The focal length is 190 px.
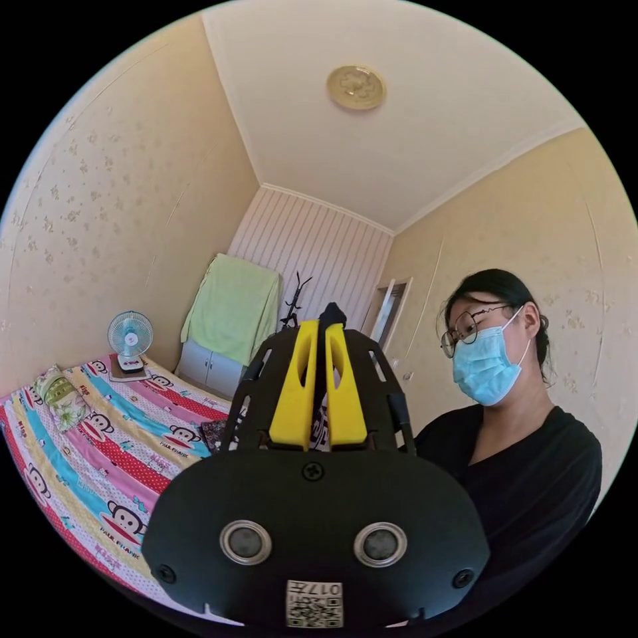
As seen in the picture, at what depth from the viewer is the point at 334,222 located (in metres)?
2.300

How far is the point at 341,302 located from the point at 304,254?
2.537 feet

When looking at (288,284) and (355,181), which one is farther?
(288,284)

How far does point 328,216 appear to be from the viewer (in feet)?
7.504

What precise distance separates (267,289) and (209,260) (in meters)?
0.814

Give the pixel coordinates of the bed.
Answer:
(99, 458)

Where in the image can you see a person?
[518, 438]

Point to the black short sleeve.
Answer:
(329,314)

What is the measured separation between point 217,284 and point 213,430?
1.635 metres

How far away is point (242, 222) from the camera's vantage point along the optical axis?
86.53 inches

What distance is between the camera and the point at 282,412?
6.9cm

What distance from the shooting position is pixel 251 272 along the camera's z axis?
2036 mm

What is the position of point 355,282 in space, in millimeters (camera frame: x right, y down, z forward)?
(424, -554, 2375)

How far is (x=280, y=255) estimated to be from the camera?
227.7 cm

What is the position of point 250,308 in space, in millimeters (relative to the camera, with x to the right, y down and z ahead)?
(-811, -189, 2014)

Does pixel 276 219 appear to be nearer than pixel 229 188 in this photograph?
No

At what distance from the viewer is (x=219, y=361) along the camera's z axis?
1931 millimetres

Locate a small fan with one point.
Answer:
[131, 337]

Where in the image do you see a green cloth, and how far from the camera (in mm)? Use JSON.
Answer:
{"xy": [232, 308], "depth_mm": 1963}

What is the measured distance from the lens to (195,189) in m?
1.171

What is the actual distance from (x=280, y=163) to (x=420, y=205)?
65.09 inches

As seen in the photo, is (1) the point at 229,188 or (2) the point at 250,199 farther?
(2) the point at 250,199
